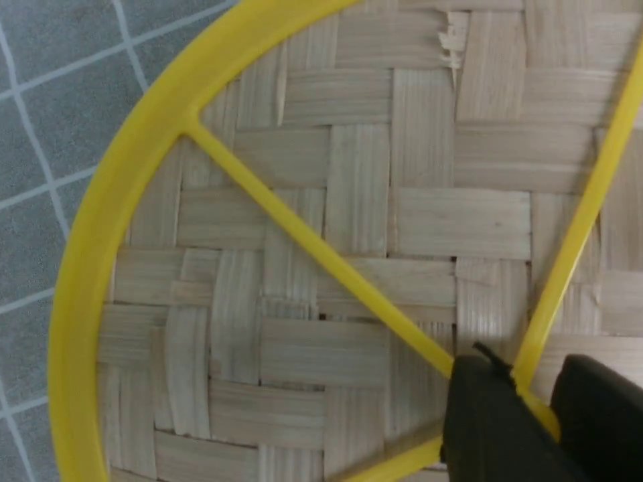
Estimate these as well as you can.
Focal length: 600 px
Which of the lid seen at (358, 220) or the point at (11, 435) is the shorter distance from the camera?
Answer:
The lid seen at (358, 220)
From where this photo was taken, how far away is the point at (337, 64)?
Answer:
6.2 in
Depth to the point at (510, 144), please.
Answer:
5.9 in
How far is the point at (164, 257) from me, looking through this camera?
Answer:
6.3 in
